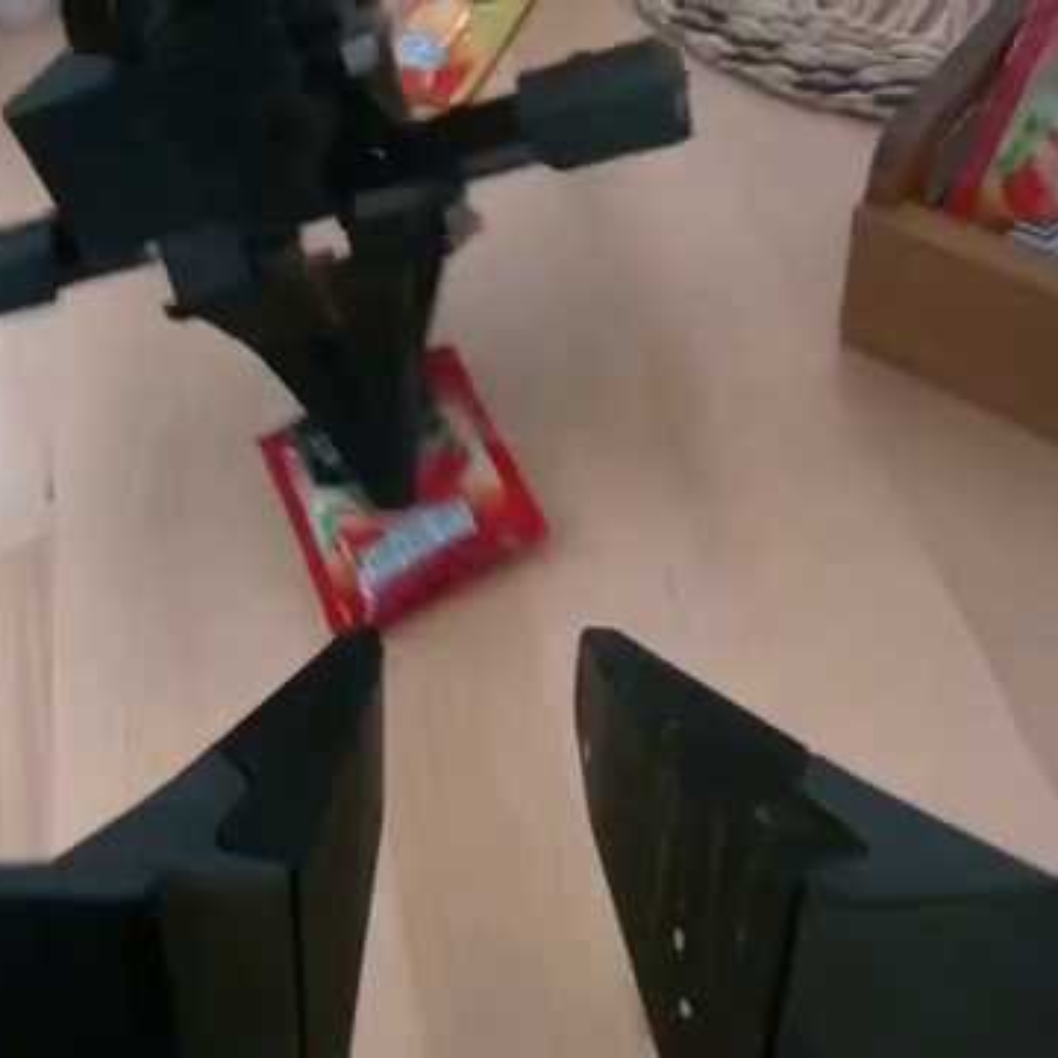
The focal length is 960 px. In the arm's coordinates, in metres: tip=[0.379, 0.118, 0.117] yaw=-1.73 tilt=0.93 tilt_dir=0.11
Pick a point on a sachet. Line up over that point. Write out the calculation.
Sachet: pixel (409, 524)
Spot straight below the gripper: (633, 879)
Error right in the picture ≈ -0.047 m
Error up in the picture ≈ 0.091 m
Picture right, in the arm's axes = (cos(yaw), sin(yaw)) = (cos(-1.73), sin(-1.73)) = (-0.159, -0.987)
Picture up, in the arm's axes = (-sin(yaw), cos(yaw)) = (0.987, -0.159)
Move = error right * picture right + error up * picture up = -0.047 * (-0.159, -0.987) + 0.091 * (0.987, -0.159) = (0.097, 0.032) m
Target = tip + move = (0.379, 0.118) + (0.097, 0.032) = (0.476, 0.150) m
Distance to move = sqrt(0.097^2 + 0.032^2) = 0.102 m
Lined up to begin with (within 0.02 m)? 0.102 >= 0.02, so no
